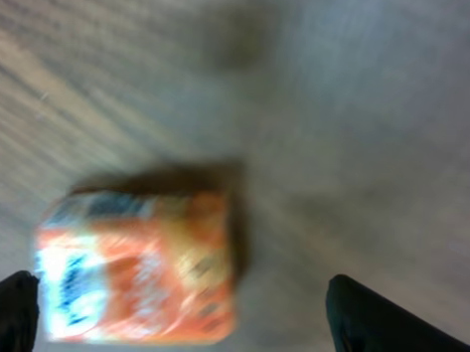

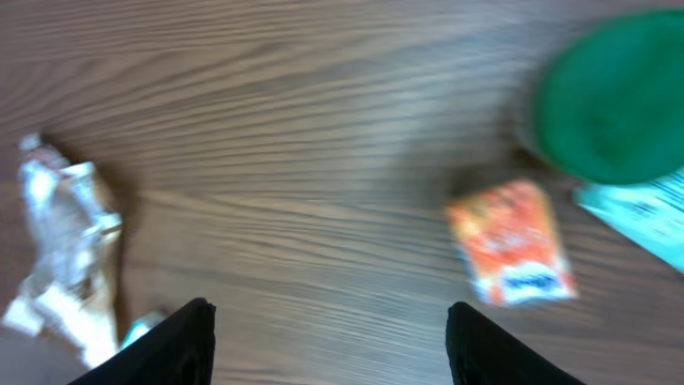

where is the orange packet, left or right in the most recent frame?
Right

